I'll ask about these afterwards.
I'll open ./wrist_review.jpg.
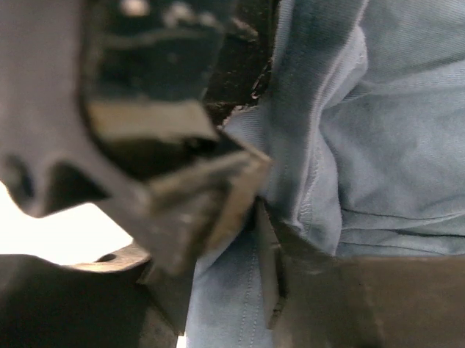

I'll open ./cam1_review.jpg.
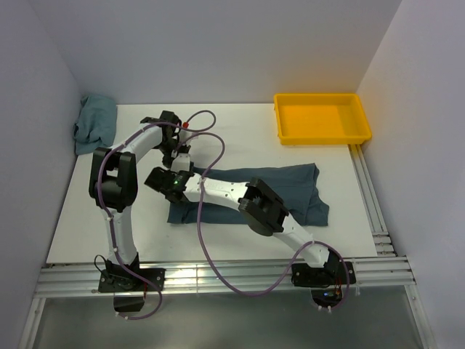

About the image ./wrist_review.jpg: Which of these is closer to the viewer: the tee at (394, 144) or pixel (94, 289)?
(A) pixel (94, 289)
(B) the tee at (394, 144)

(A)

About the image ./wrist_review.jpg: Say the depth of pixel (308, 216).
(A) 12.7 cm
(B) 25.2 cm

(A)

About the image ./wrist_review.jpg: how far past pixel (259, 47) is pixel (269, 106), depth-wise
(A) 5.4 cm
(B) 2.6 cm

(B)

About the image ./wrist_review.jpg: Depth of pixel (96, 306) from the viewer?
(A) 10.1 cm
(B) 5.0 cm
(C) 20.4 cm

(B)

